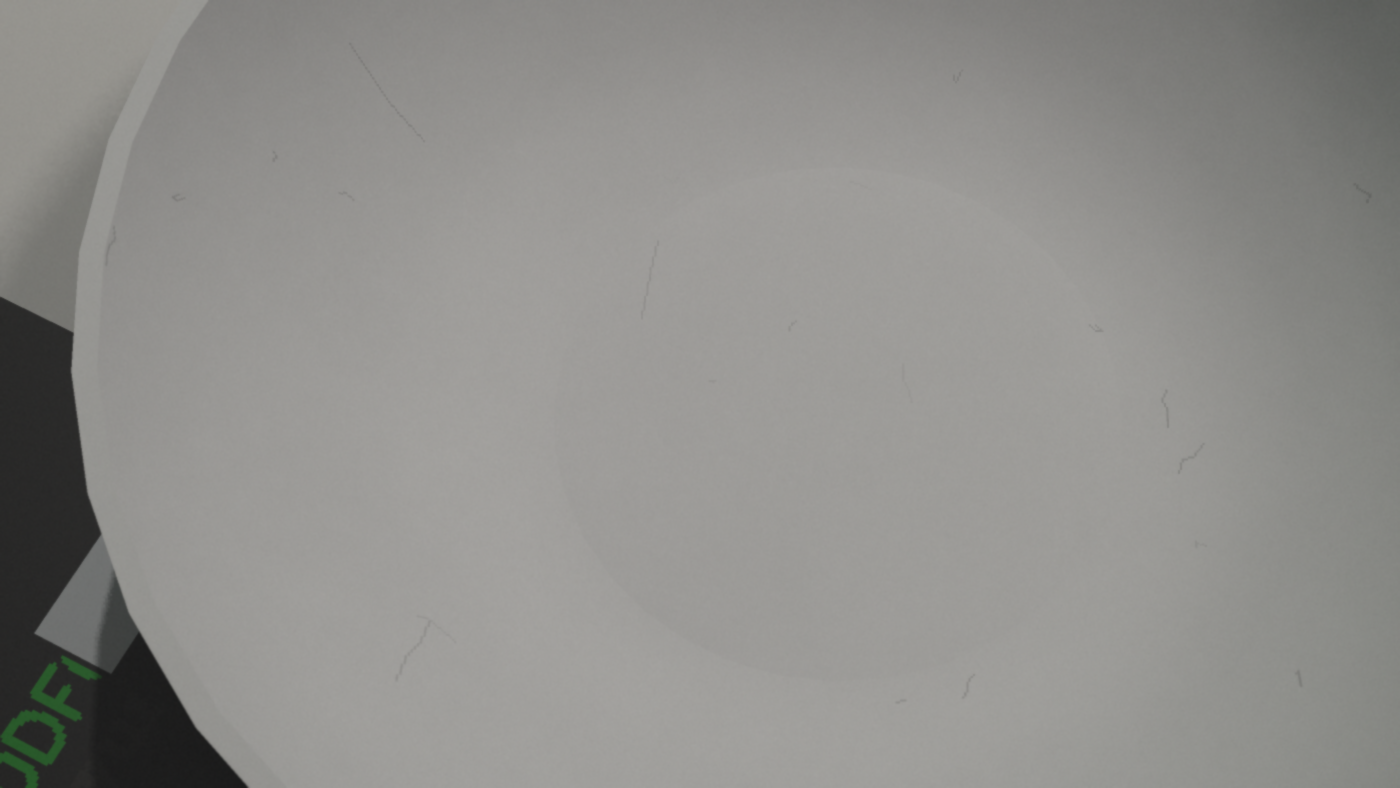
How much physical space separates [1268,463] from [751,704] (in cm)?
7.4

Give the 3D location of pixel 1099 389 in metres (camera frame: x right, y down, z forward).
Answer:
(0.053, -0.001, 0.334)

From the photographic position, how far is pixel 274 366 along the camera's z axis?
321 millimetres

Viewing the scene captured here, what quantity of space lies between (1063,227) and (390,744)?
11.8 centimetres

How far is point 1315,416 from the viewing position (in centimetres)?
32.4

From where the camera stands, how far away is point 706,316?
1.118 feet

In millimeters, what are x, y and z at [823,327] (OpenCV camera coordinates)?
(17, -9, 339)

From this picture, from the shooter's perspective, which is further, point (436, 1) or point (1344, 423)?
point (436, 1)

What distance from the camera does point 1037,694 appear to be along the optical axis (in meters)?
0.315

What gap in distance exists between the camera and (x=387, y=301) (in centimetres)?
33.5

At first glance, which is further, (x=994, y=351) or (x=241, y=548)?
(x=994, y=351)

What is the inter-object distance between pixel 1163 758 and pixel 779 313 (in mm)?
80

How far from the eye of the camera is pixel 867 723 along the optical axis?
315mm

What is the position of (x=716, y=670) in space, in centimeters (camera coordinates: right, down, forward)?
(0.2, 3.5, 31.8)

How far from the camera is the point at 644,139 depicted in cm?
35.2

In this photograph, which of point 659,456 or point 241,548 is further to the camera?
point 659,456

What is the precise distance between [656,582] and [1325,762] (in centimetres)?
8.7

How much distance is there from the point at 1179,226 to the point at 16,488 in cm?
16.1

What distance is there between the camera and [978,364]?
336mm

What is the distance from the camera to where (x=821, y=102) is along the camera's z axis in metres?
0.354

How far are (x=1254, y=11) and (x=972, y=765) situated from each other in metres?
0.109
